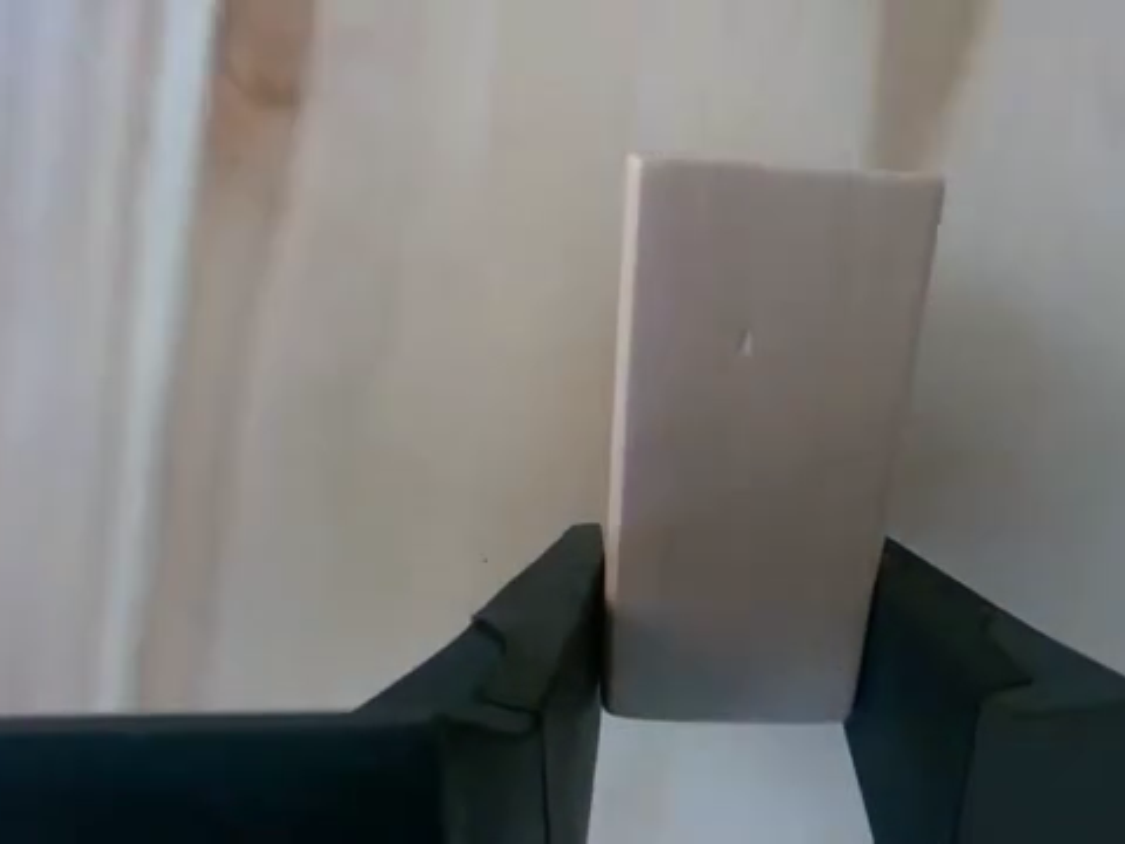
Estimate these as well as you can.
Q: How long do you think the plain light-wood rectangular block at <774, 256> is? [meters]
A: 0.059 meters
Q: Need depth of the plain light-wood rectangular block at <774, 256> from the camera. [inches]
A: 2.8 inches
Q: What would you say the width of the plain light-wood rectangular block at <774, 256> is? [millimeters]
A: 29 millimeters
